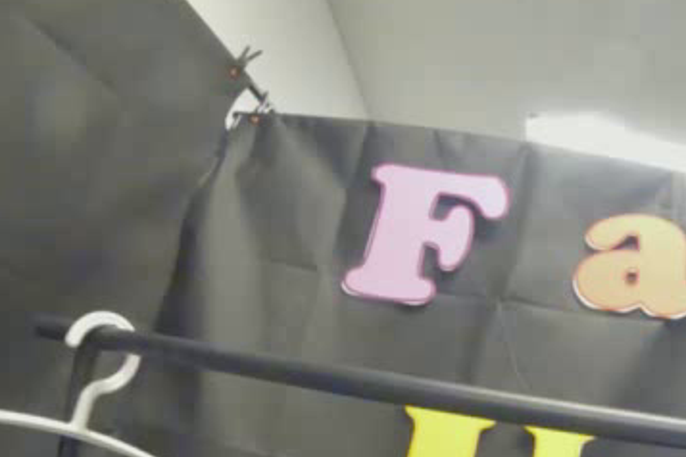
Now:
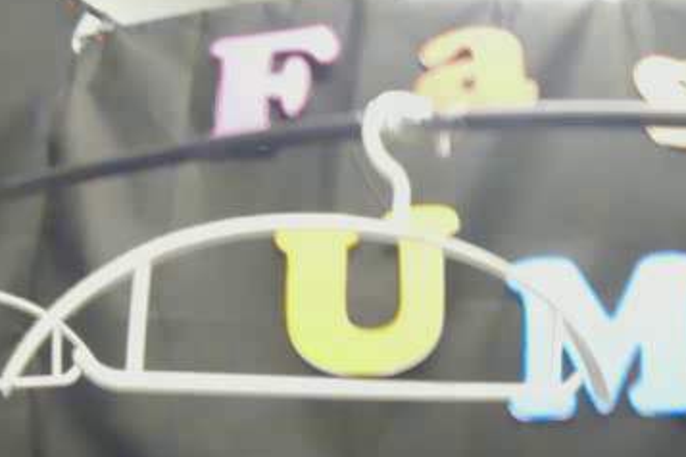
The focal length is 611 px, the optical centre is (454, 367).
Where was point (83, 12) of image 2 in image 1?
[244, 86]
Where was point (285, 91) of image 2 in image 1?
[444, 241]
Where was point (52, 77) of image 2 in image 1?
[201, 152]
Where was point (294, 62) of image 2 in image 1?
[459, 211]
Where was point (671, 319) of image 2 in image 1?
out of view
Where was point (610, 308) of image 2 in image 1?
out of view
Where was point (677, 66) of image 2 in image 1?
out of view
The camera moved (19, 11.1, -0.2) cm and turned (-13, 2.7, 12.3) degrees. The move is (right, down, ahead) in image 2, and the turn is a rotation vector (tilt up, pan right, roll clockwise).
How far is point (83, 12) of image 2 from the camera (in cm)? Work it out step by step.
Same point in image 1: (244, 86)
Lens distortion: too large to triangulate
Depth by eye ≈ 115.7 cm
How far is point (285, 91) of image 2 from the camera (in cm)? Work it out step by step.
Same point in image 1: (444, 241)
Lens distortion: too large to triangulate
Depth by eye ≈ 112.7 cm
